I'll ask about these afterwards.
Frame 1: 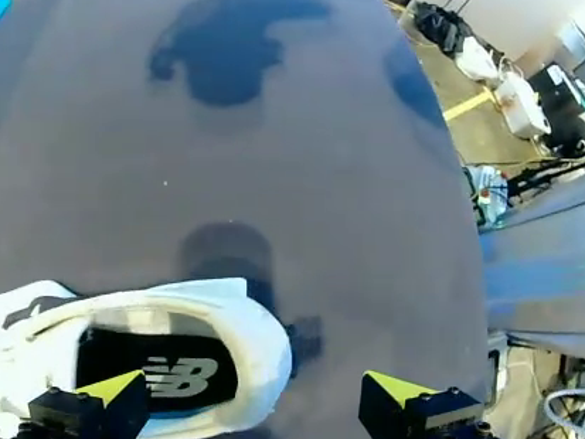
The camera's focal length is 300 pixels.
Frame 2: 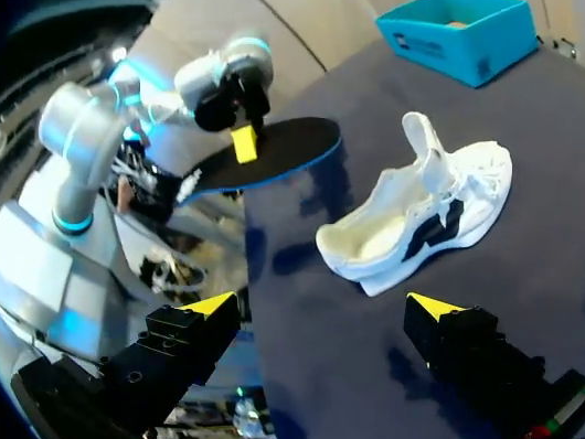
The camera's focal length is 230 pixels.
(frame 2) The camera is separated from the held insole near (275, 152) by 24.7 centimeters.
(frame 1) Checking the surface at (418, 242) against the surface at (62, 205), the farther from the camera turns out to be the surface at (418, 242).
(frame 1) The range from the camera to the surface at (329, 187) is 25.2 centimeters.
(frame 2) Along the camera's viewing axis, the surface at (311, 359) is 31.8 centimeters out.
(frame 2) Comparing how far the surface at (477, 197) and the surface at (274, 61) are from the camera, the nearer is the surface at (477, 197).
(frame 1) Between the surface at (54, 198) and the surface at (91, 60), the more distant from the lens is the surface at (91, 60).
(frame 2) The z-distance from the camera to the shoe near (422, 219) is 21.1 centimeters.
